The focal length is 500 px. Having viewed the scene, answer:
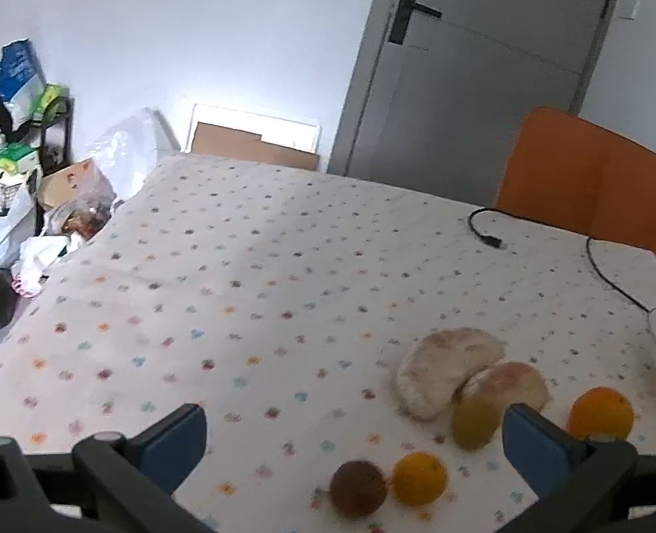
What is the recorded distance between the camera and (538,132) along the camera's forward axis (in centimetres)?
78.0

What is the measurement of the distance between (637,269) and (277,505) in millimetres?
601

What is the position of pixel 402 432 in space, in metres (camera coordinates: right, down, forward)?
(0.039, 0.087, 0.250)

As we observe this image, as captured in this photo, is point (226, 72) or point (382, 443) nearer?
point (382, 443)

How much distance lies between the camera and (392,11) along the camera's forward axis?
1.54 meters

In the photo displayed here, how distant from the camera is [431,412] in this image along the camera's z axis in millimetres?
254

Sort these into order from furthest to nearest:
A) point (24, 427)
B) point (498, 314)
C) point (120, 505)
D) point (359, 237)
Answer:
point (359, 237)
point (498, 314)
point (24, 427)
point (120, 505)

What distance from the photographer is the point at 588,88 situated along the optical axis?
5.450ft

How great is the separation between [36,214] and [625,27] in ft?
7.16

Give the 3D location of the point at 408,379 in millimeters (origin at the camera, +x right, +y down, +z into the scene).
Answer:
(44, 62, 268)

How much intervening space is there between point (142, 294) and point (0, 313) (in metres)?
1.30

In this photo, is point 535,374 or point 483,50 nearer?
point 535,374

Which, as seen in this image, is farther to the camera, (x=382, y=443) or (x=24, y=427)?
(x=382, y=443)

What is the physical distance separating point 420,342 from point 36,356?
0.22 metres

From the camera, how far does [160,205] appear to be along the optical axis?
16.57 inches

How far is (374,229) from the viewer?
0.48 m

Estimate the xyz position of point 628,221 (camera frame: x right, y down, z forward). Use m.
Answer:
(0.579, -0.094, 0.839)

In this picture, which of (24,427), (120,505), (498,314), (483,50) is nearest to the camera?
(120,505)

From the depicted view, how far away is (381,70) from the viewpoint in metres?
1.65

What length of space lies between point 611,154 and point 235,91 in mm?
1271

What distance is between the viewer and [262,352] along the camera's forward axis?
0.28 metres

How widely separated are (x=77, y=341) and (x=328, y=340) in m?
0.15

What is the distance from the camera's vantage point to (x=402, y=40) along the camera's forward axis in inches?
62.89
